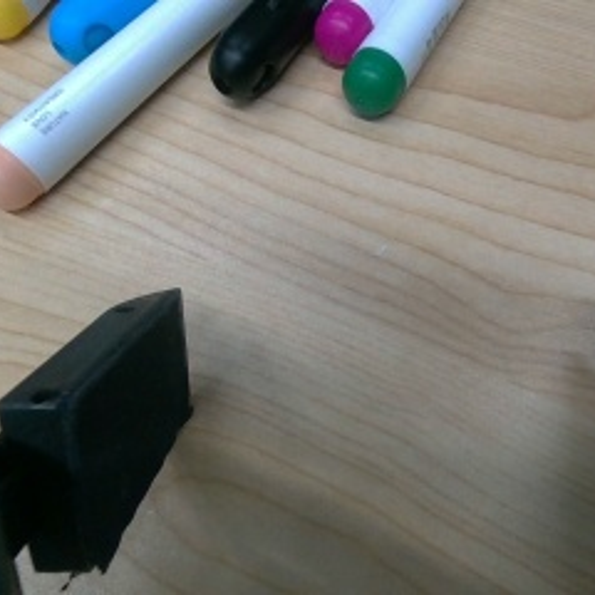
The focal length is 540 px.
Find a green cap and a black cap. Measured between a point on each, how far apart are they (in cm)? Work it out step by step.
Green cap: pixel (375, 80), depth ≈ 12.6 cm
Black cap: pixel (256, 48), depth ≈ 12.8 cm
Gap in the image plane ≈ 3.0 cm
Depth gap = 12.8 - 12.6 = 0.2 cm
Straight-line distance = √(gap in the image plane² + depth gap²) = √(3.0² + 0.2²) = 3.0 cm
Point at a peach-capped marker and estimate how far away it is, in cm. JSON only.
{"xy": [90, 105], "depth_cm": 12.3}
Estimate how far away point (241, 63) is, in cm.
12.7
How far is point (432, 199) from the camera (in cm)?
12.4
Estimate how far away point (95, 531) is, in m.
0.062
